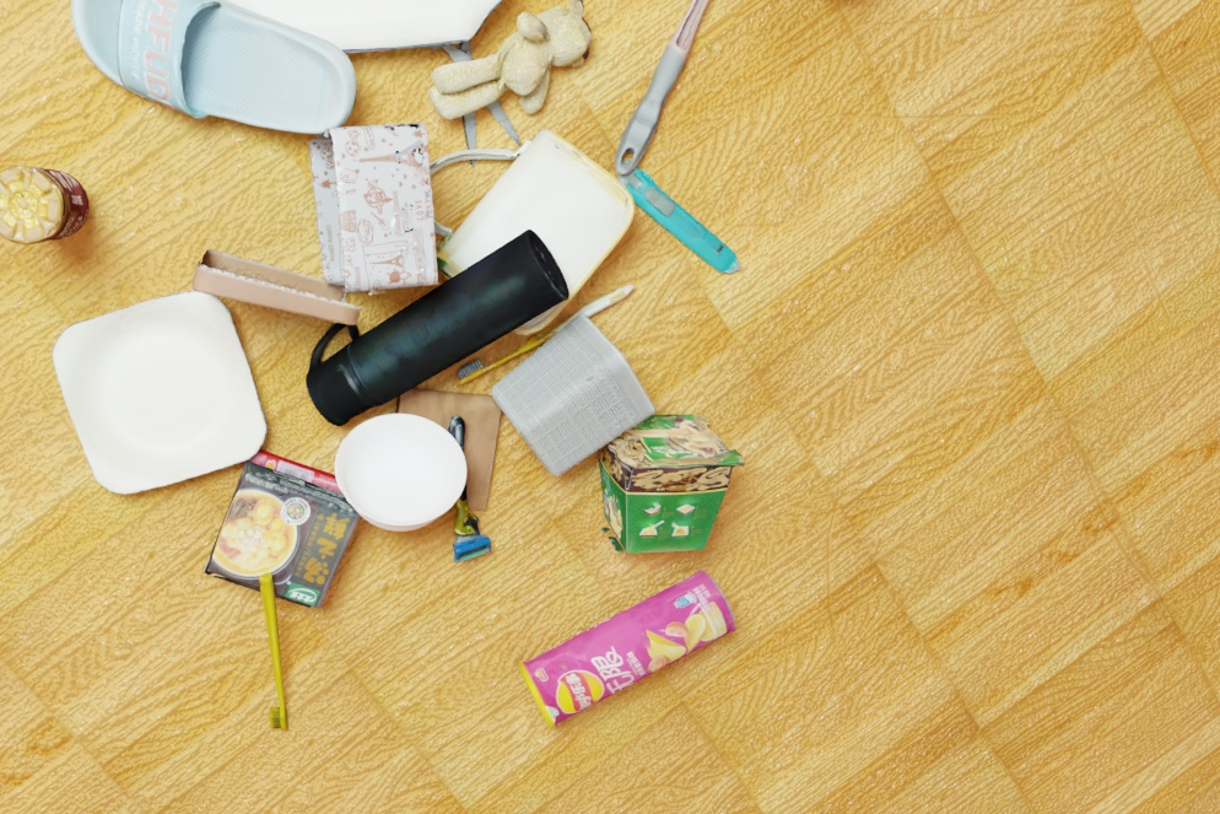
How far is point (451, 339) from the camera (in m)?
0.957
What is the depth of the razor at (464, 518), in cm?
107.2
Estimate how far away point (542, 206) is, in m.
0.995
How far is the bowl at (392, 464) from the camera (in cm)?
103.1
